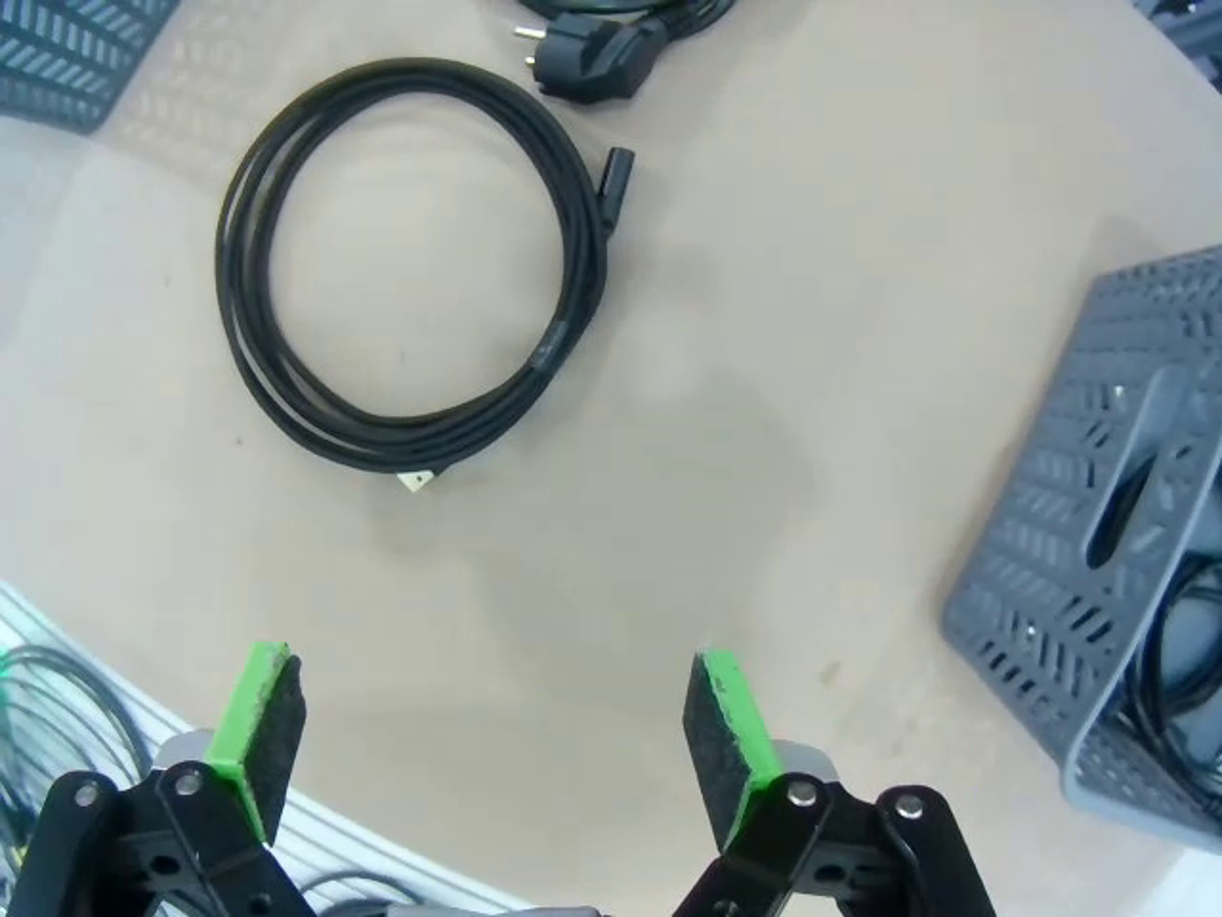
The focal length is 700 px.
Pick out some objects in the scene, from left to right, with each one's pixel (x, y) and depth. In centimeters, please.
black power plug cable: [62, 663], 41.6 cm
coiled black cable: [296, 402], 26.4 cm
black power plug cable: [587, 52], 22.5 cm
gray plastic basket: [1053, 635], 20.7 cm
black power plug cable: [1150, 705], 24.5 cm

